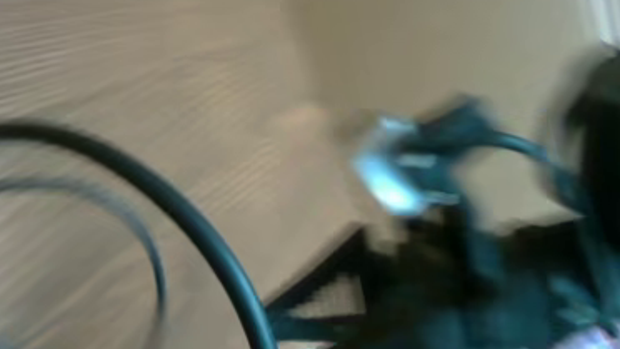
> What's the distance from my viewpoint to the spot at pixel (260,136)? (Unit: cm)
68.0 centimeters.
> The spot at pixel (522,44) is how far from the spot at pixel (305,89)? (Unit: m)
0.329 meters.
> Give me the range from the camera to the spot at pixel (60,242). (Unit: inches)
13.8 inches.
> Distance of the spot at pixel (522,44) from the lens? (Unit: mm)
822 millimeters.
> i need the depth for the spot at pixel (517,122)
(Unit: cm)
86.1 centimeters.
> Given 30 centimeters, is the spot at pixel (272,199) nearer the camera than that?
No.
